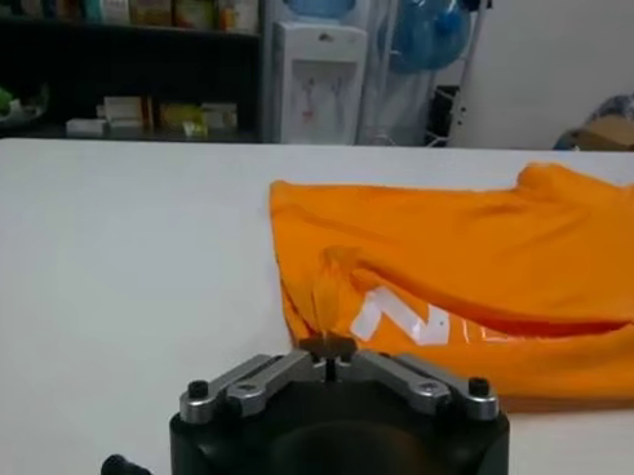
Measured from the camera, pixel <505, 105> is 2.134 m away.
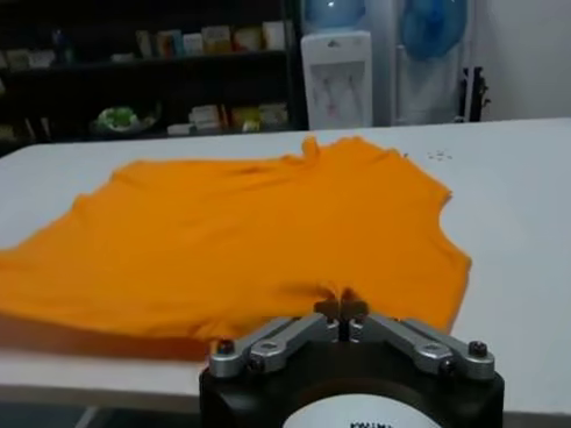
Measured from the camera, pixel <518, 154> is 0.570 m away.
